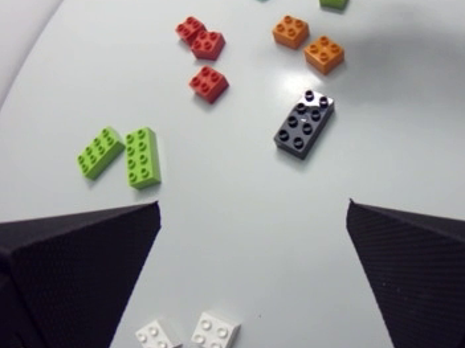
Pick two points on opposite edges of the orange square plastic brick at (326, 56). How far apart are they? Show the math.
Physical size ≈ 3.5 cm
Opposite edges: (312, 42), (336, 66)
Apparent size = √((336 − 312)² + (66 − 42)²) = 34 px
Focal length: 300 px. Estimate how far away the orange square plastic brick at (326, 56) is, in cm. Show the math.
Depth = focal length × physical size ÷ apparent size = 300 × 3.5 ÷ 34 = 30.9 cm
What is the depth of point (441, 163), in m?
0.242
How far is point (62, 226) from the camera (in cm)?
6.1
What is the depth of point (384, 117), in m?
0.277
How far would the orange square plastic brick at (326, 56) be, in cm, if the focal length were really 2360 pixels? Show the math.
Depth = focal length × physical size ÷ apparent size = 2360 × 3.5 ÷ 34 = 242.9 cm
